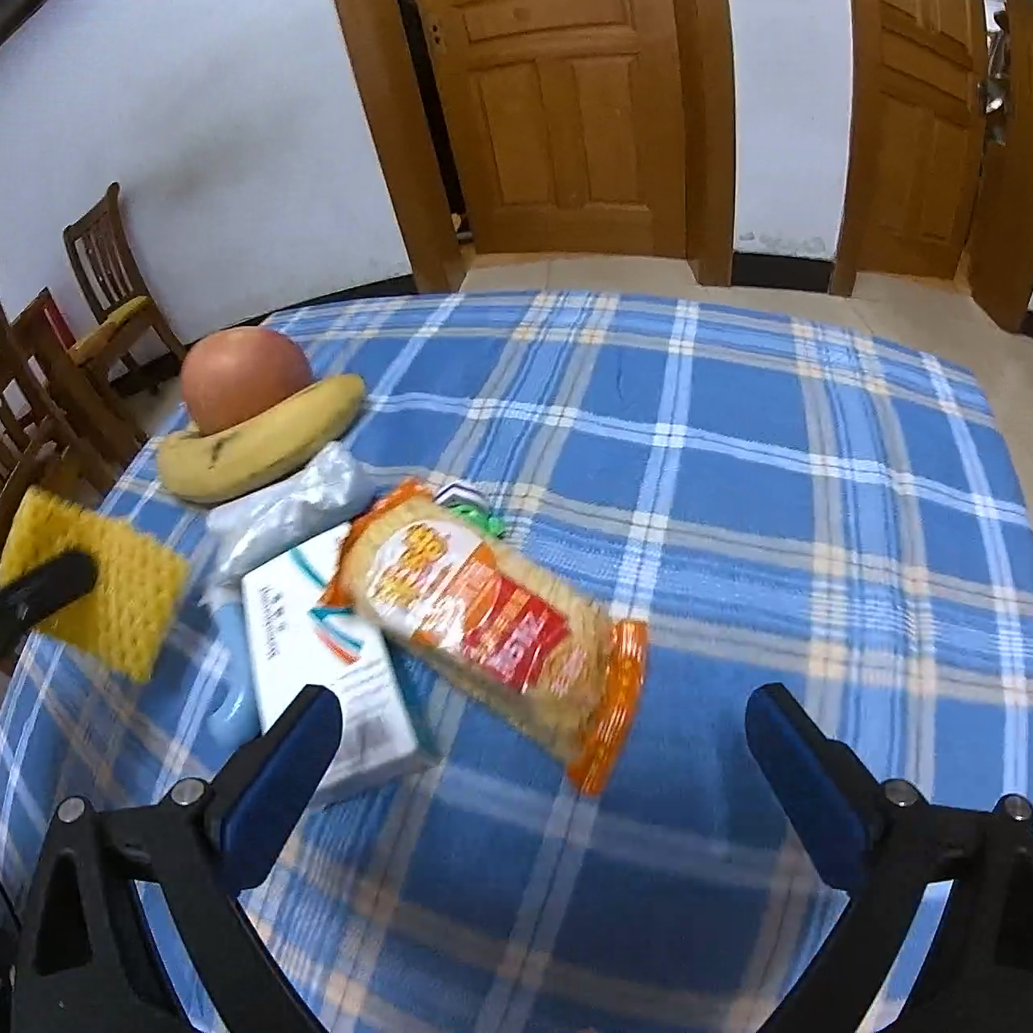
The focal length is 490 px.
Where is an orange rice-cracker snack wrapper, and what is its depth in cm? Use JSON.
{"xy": [501, 626], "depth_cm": 13.0}
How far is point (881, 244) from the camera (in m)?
1.26
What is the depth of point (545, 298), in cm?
27.7
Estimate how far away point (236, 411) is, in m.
0.21
